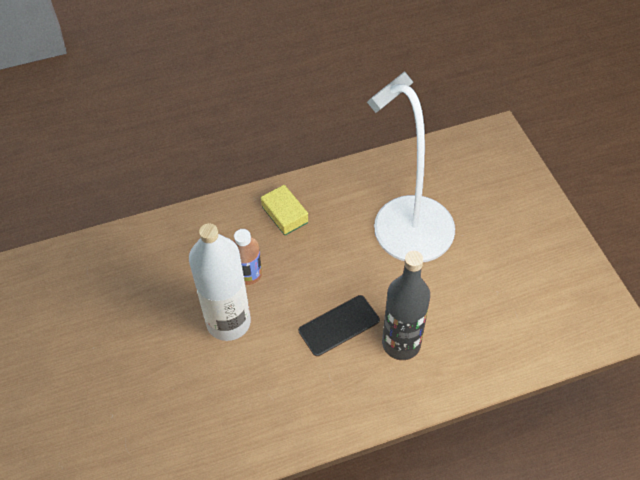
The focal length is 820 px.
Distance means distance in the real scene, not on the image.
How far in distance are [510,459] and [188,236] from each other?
3.467 feet

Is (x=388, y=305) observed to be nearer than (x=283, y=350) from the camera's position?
Yes

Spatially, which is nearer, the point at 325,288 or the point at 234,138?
the point at 325,288

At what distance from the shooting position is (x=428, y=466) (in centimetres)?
213.8

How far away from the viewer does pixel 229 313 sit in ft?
4.951

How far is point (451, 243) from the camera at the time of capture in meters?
1.707

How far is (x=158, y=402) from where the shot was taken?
59.94 inches

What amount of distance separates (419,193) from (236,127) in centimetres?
132.6

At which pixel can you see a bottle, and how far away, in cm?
(248, 256), 158.5 cm

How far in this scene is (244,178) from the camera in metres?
2.690

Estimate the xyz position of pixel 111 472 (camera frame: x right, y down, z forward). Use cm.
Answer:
(-37.0, 41.2, 144.9)

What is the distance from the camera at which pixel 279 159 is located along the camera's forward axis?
2.734 metres

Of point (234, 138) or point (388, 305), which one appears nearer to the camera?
point (388, 305)

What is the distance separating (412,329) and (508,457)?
2.840 feet

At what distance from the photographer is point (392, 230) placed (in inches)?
67.45

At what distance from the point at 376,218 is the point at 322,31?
1544mm

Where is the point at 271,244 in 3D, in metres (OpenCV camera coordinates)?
(-0.102, 0.009, 1.719)

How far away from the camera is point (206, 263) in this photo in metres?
1.389
